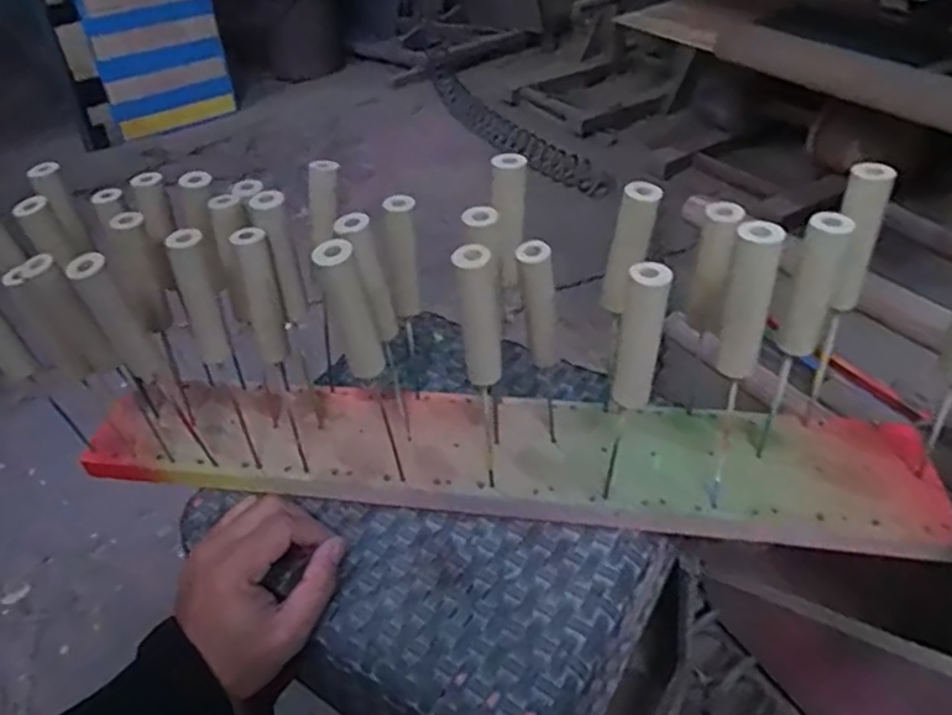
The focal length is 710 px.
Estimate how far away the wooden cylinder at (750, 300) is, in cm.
34.1
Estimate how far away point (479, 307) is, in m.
0.354
